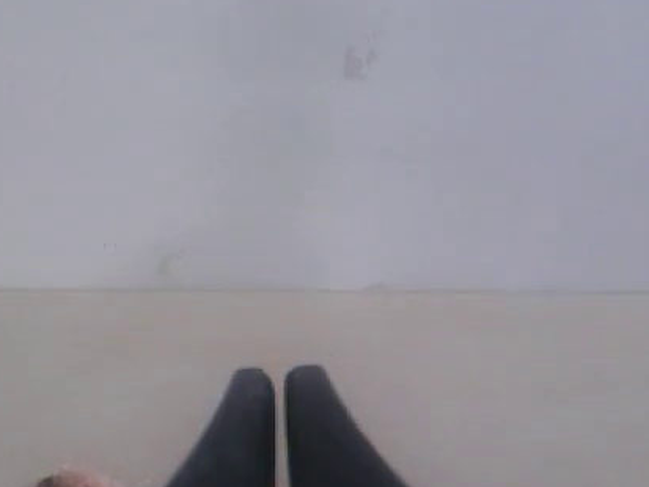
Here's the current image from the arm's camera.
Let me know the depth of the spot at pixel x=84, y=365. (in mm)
570 mm
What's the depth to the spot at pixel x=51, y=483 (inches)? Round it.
14 in
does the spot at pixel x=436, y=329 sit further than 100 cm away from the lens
No
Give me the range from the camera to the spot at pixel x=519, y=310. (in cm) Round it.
76 cm
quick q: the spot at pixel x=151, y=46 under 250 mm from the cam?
No
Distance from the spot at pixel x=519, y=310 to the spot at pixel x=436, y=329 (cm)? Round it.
11 cm
